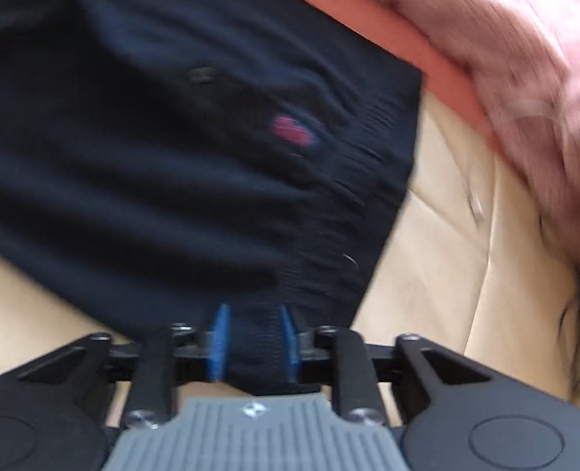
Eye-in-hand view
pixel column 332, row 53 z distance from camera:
34 centimeters
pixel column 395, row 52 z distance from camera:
38 centimeters
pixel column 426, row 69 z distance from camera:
39 centimeters
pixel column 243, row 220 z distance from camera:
25 centimeters
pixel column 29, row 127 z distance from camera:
21 centimeters
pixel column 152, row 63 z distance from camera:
25 centimeters
